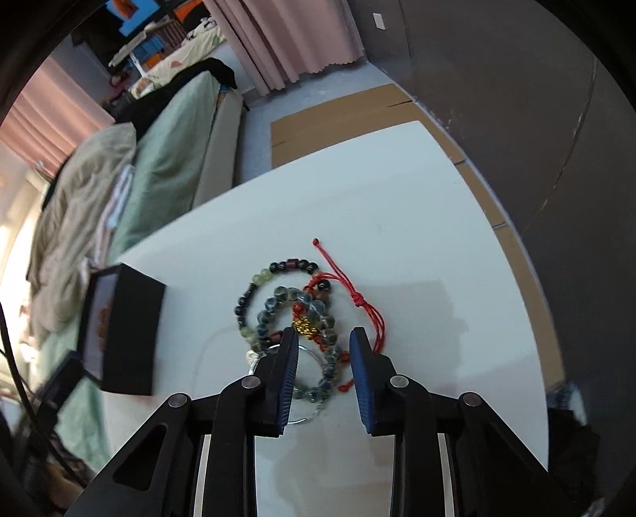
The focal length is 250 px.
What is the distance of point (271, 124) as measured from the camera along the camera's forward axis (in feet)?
3.560

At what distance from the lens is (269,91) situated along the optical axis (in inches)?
46.27

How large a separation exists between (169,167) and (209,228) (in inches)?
17.08

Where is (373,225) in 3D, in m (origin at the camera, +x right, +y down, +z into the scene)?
(0.035, -0.032, 0.159)

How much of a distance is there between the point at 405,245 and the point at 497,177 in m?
0.631

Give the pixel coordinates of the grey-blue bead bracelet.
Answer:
(322, 385)

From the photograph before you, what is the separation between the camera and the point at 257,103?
1.258m

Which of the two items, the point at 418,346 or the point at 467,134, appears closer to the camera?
the point at 418,346

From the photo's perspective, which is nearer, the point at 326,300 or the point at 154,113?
the point at 326,300

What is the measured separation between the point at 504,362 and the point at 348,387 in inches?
3.54

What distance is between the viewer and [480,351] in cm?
10.7

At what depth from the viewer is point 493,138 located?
17.89 inches

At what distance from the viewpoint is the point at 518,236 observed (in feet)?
1.650

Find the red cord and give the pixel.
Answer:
(368,306)

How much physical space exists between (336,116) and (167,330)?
108.0cm

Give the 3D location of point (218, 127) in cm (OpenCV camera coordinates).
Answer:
(-40.4, -57.7, 78.0)

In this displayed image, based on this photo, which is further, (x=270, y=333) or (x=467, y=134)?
(x=467, y=134)

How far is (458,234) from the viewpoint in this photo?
5.30 inches

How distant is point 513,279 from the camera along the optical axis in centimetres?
11.1
